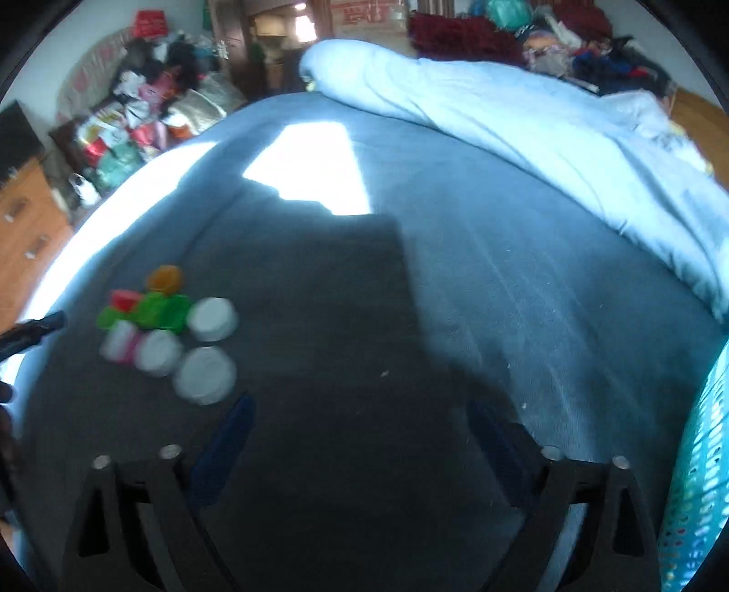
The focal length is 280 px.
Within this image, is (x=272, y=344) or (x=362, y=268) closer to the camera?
(x=272, y=344)

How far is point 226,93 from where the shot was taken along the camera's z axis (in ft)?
3.952

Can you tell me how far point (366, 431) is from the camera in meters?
0.126

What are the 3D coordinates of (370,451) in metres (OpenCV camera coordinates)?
(0.005, 0.064, 0.120)

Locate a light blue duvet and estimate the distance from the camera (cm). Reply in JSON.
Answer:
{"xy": [524, 128], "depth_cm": 31.8}

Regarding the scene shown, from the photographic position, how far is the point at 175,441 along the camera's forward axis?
11.7cm

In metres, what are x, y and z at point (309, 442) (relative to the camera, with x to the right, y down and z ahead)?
(-0.024, 0.061, 0.122)

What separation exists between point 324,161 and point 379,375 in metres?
0.307

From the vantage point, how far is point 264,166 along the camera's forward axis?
341 mm

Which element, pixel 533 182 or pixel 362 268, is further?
pixel 533 182

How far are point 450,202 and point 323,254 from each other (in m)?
0.142

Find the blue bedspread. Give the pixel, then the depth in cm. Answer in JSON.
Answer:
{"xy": [433, 255], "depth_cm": 20.0}

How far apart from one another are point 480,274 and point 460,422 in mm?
110

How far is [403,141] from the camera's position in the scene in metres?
0.375

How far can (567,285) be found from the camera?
0.582 feet

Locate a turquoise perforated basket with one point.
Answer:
[702,478]

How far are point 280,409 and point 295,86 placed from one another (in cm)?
398.5

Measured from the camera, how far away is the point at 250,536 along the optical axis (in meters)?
0.090

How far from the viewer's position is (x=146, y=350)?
14.4 centimetres

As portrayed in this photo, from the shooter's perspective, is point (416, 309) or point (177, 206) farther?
point (177, 206)
